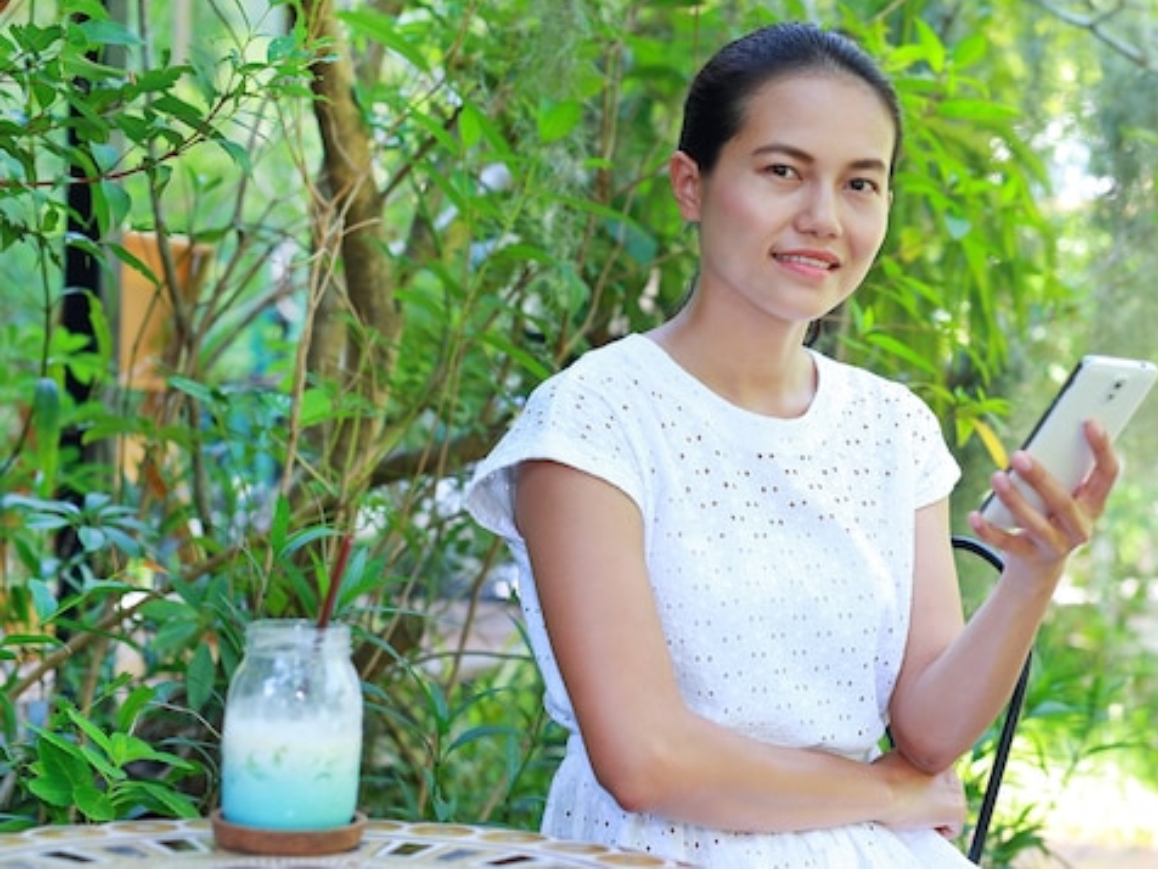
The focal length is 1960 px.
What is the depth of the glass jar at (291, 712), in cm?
122.4
